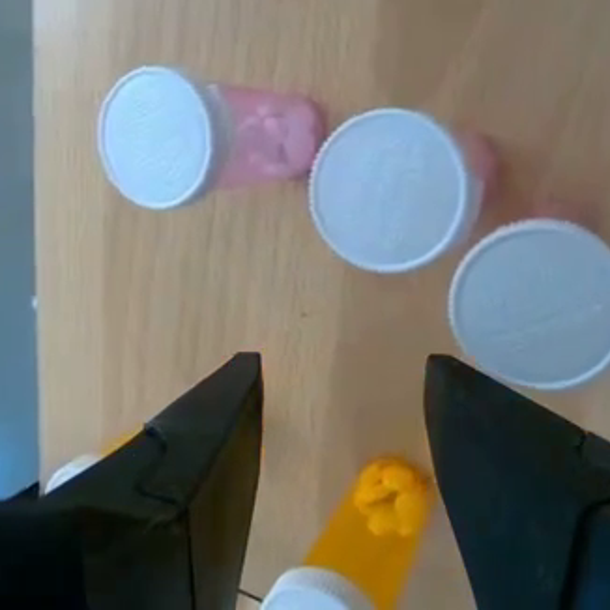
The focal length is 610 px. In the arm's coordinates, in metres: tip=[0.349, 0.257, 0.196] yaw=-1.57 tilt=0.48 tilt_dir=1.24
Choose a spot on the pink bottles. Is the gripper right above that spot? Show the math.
Pink bottles: pixel (393, 189)
Going straight down, the gripper lands at: (435, 311)
Offset right in the image ≈ 0.007 m (measured in the arm's xy plane; from this camera angle, the point appears left of the landing spot)
Offset up in the image ≈ 0.034 m
Image right, in the arm's axes = (cos(yaw), sin(yaw)) = (cos(-1.57), sin(-1.57)) = (0.001, -1.000)
Image up, in the arm's axes = (-sin(yaw), cos(yaw)) = (1.000, 0.001)
Move = offset right × image right + offset up × image up = 0.007 × (0.001, -1.000) + 0.034 × (1.000, 0.001) = (0.034, -0.007) m
New position = tip + move = (0.349, 0.257) + (0.034, -0.007) = (0.383, 0.250) m
Length of the move = √(0.034² + (-0.007)²) = 0.035 m
Lined up (within 0.02 m)? 0.035 ≥ 0.02, so no
